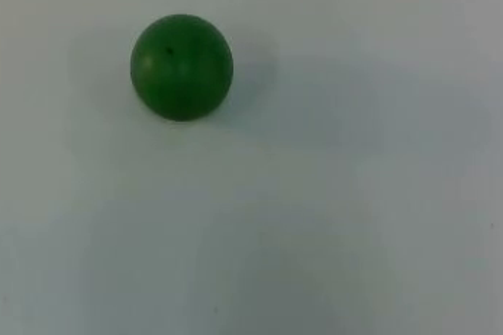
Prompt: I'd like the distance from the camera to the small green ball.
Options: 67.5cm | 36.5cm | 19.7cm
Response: 36.5cm

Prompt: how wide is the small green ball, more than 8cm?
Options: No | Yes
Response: No

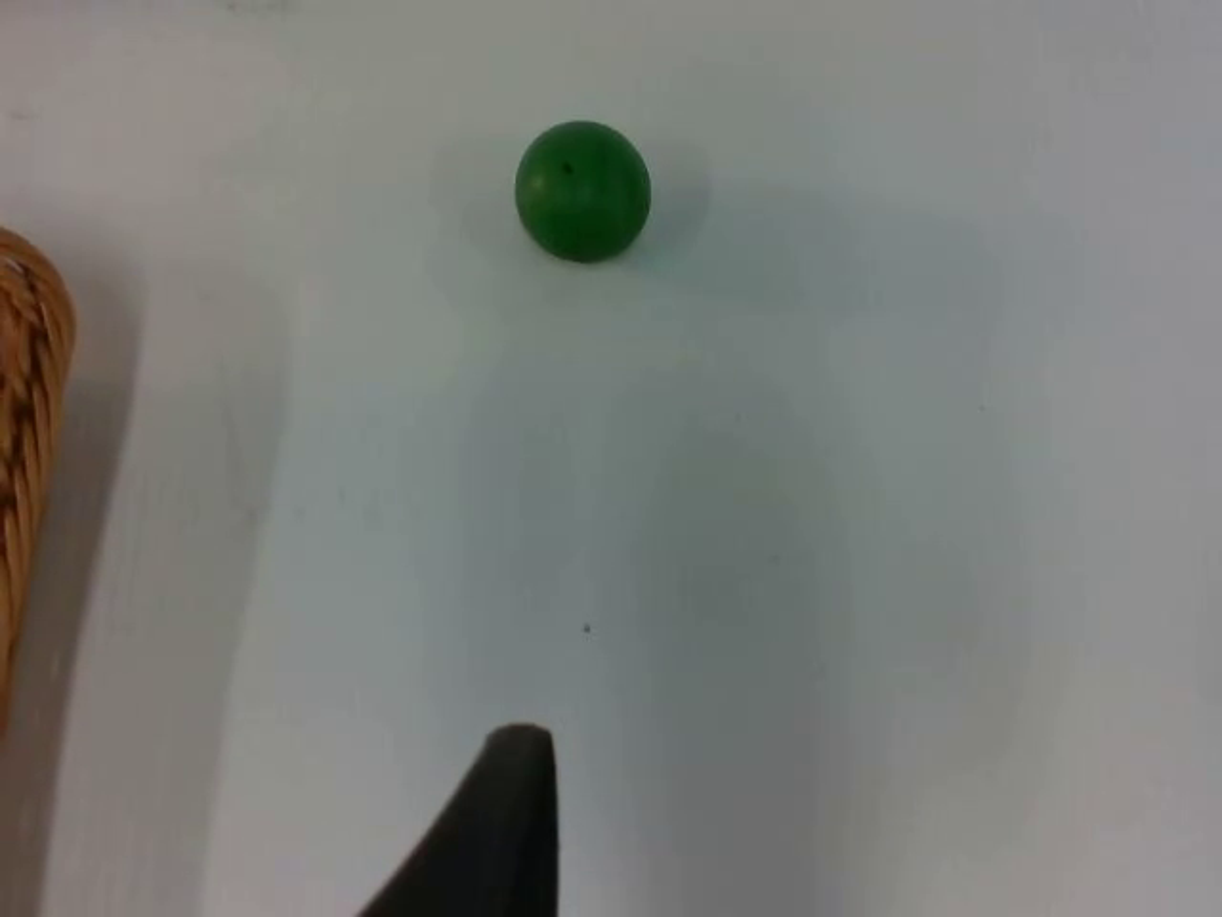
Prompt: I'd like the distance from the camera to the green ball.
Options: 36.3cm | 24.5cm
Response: 36.3cm

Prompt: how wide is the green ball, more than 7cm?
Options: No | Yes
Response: No

